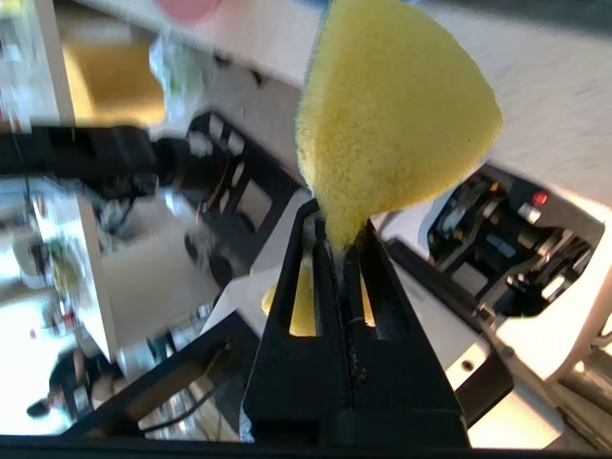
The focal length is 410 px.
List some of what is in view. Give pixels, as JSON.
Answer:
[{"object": "sponge", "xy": [386, 120]}]

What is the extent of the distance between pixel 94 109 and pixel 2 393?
9.195 ft

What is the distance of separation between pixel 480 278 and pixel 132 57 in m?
1.936

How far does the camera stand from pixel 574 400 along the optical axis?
1169 mm

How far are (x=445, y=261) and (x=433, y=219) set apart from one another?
0.469 ft

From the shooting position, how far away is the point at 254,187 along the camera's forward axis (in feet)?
1.883

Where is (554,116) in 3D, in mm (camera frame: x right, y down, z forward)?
(175, -79, 294)

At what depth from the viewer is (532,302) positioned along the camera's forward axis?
3.368 feet

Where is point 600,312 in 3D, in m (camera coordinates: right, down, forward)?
(0.637, 0.180, 0.904)

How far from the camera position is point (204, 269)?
204.5 cm

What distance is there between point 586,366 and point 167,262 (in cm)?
173.2

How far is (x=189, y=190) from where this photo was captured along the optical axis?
56.9 centimetres

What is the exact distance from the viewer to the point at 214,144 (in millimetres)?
587

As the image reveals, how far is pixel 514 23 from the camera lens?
29.3 cm

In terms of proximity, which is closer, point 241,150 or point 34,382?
point 241,150

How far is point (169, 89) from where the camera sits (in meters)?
2.047

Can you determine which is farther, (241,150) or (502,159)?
(241,150)

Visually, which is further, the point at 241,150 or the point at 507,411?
the point at 241,150
